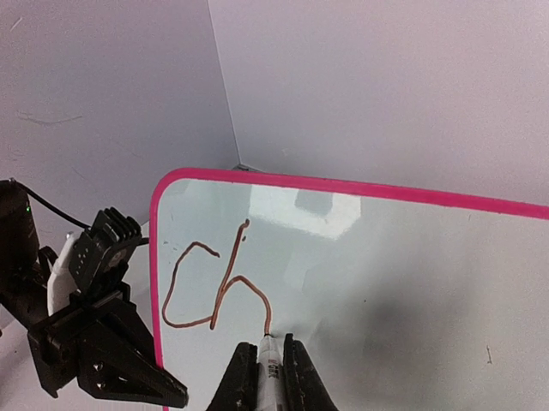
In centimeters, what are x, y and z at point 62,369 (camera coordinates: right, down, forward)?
(-14.2, 11.3, 14.8)

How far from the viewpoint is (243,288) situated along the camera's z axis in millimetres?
143

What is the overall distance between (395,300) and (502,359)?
0.066 m

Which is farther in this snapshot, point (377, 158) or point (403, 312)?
point (377, 158)

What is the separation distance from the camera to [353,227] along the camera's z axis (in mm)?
119

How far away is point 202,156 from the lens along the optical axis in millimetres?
690

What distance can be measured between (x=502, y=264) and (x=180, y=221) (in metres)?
0.156

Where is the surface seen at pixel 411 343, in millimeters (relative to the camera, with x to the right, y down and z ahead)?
(65, 62, 113)

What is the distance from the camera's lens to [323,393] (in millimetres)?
61

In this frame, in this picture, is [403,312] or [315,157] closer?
[403,312]

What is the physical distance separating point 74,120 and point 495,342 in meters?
0.596

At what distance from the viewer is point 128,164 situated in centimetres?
54.8

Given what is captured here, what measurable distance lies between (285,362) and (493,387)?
114mm

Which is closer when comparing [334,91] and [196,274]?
[196,274]

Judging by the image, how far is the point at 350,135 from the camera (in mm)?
496

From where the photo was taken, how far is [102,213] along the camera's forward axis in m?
0.161

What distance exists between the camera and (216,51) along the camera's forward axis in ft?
2.001
